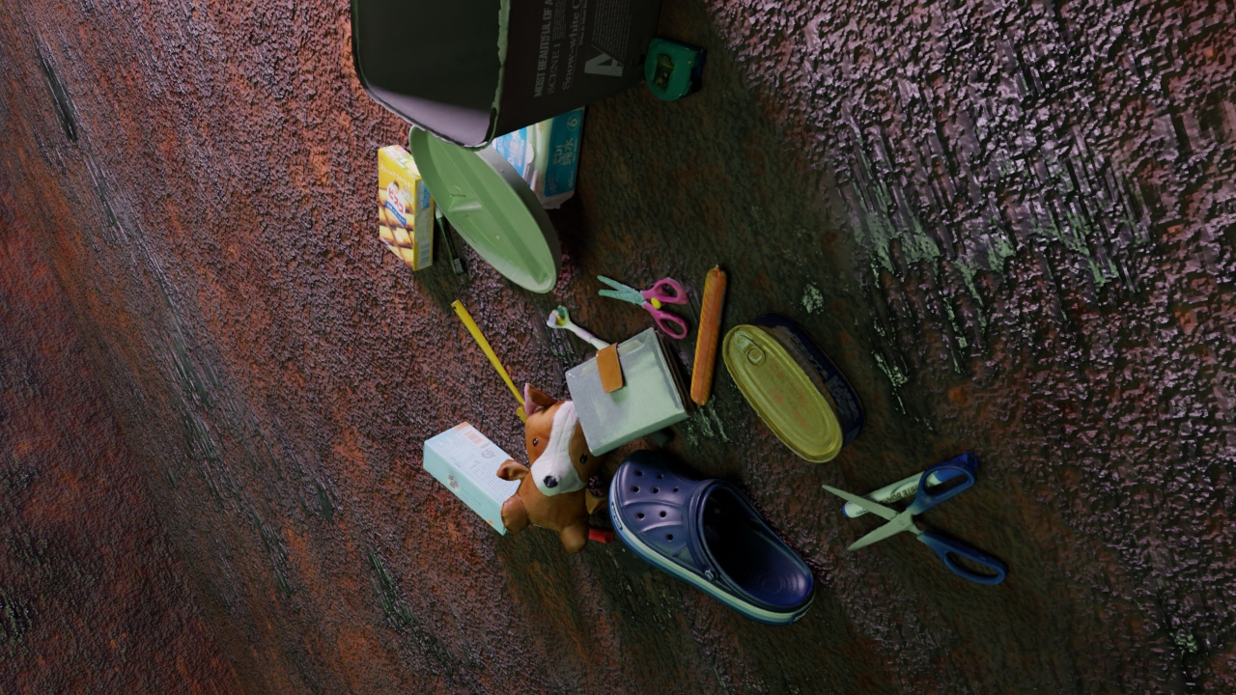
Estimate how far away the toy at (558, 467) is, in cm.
105.4
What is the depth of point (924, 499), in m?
0.779
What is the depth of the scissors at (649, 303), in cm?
94.3
